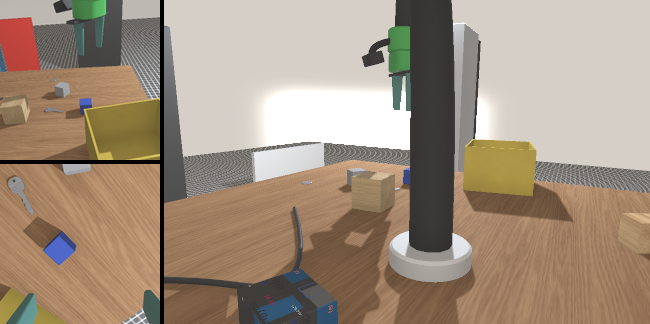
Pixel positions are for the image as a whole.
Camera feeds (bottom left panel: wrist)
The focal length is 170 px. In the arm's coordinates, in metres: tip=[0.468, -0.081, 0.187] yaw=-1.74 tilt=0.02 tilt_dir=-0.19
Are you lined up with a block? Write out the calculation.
Block: at (60, 248)
Where the gripper would land: (88, 238)
Offset right in the image ≈ -0.038 m
Offset up in the image ≈ -0.004 m
Image right, in the arm's axes = (cos(yaw), sin(yaw)) = (cos(-1.74), sin(-1.74)) = (-0.168, -0.986)
Image up, in the arm's axes = (-sin(yaw), cos(yaw)) = (0.986, -0.168)
Move = offset right × image right + offset up × image up = -0.038 × (-0.168, -0.986) + (-0.004) × (0.986, -0.168) = (0.002, 0.038) m
New position = tip + move = (0.468, -0.081) + (0.002, 0.038) = (0.470, -0.043) m
Distance to move = √(0.002² + 0.038²) = 0.038 m
Lined up (within 0.02 m)? 0.038 ≥ 0.02, so no
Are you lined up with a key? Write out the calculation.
Key: at (19, 190)
Where the gripper would land: (88, 238)
Offset right in the image ≈ -0.093 m
Offset up in the image ≈ 0.071 m
Image right, in the arm's axes = (cos(yaw), sin(yaw)) = (cos(-1.74), sin(-1.74)) = (-0.168, -0.986)
Image up, in the arm's axes = (-sin(yaw), cos(yaw)) = (0.986, -0.168)
Move = offset right × image right + offset up × image up = -0.093 × (-0.168, -0.986) + 0.071 × (0.986, -0.168) = (0.086, 0.080) m
New position = tip + move = (0.468, -0.081) + (0.086, 0.080) = (0.554, -0.001) m
Distance to move = √(0.086² + 0.080²) = 0.117 m
Lined up (within 0.02 m)? 0.117 ≥ 0.02, so no
